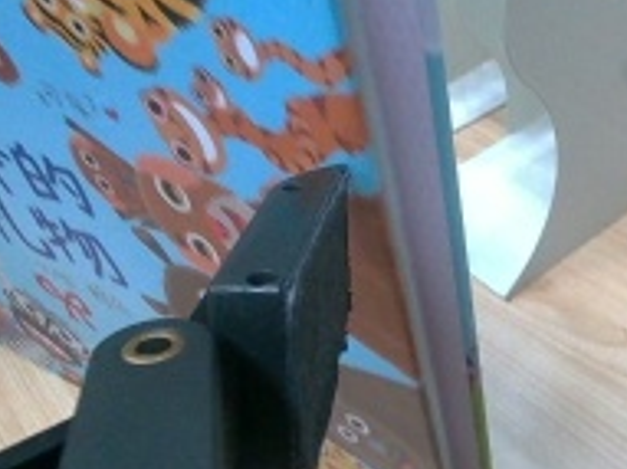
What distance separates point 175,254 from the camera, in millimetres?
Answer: 179
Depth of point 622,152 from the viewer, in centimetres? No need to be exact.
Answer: 29
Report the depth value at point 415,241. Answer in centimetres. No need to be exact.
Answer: 13
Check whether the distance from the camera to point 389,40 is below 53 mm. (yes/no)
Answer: no
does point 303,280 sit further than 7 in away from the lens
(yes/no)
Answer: no
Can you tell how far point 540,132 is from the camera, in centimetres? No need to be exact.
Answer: 38
